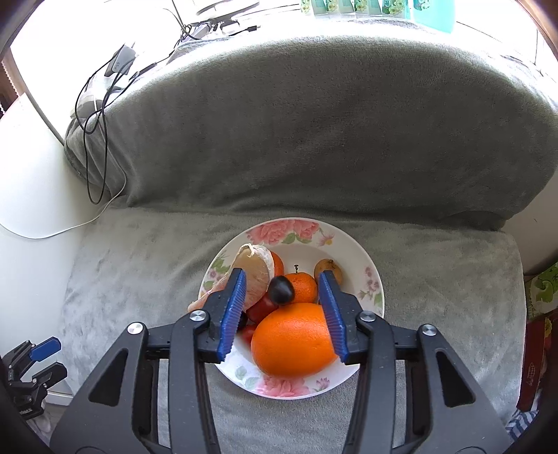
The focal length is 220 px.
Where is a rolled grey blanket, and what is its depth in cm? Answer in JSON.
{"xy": [314, 139], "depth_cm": 18.3}
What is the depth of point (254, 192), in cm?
27.7
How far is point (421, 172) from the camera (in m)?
0.172
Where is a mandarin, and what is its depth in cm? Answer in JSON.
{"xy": [303, 287], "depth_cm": 17.9}
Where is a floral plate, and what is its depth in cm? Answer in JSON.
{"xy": [289, 230], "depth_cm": 22.5}
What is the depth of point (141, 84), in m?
0.171
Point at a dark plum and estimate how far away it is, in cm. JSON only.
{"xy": [280, 289], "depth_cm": 14.8}
